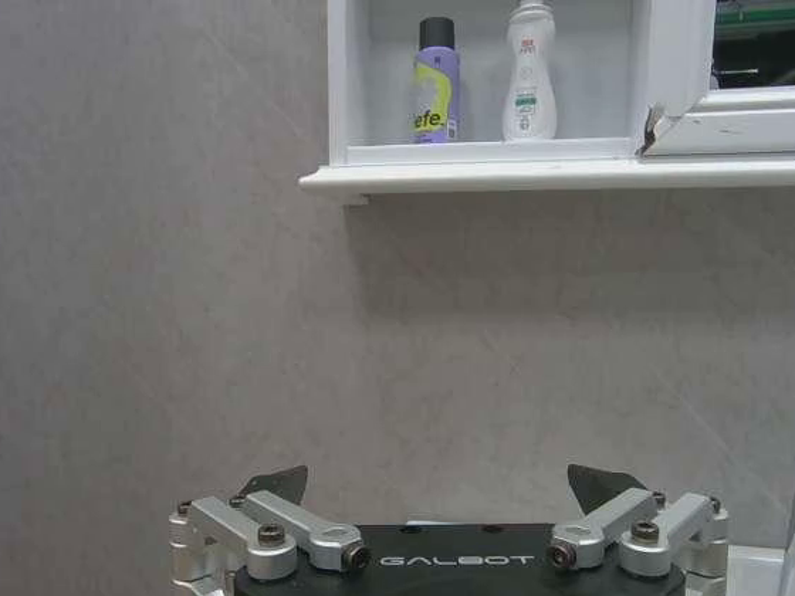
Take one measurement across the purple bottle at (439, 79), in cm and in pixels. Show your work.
Actual size ≈ 4.2 cm
Endpoints: (414, 79), (458, 80)
Size in pixels = √((458 - 414)² + (80 - 79)²) = 44 px
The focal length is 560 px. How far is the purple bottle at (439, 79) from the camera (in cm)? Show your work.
Distance from the camera = focal length · actual size / size in pixels = 560 · 4.2 / 44 = 53.5 cm
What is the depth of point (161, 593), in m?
0.742
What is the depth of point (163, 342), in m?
0.684
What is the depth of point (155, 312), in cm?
68.1
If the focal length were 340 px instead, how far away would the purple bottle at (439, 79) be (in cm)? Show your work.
Distance from the camera = focal length · actual size / size in pixels = 340 · 4.2 / 44 = 32.5 cm
